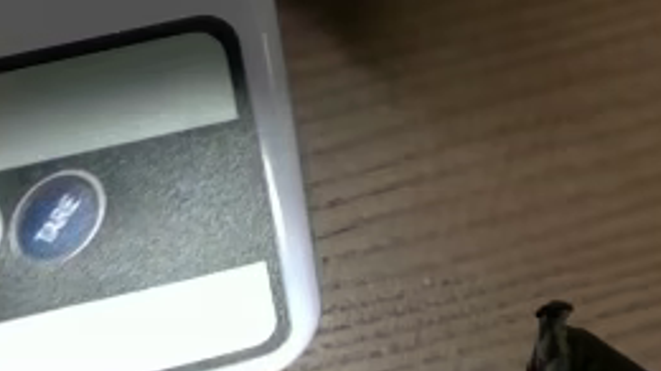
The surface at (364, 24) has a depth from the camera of 5 in.
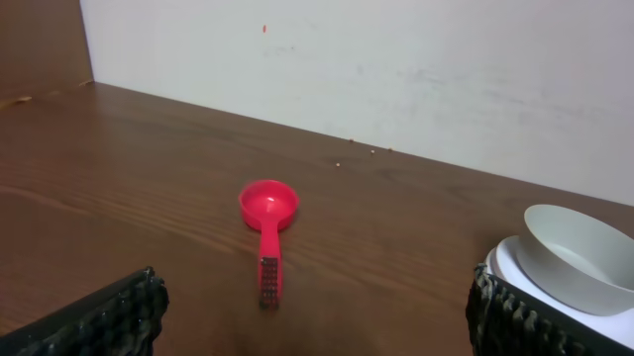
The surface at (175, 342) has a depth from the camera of 9 in.
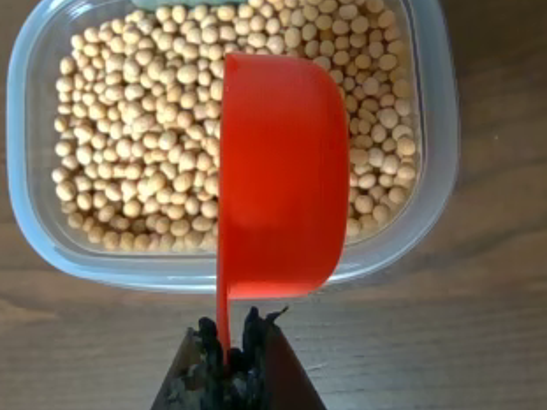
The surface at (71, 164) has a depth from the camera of 9 in.
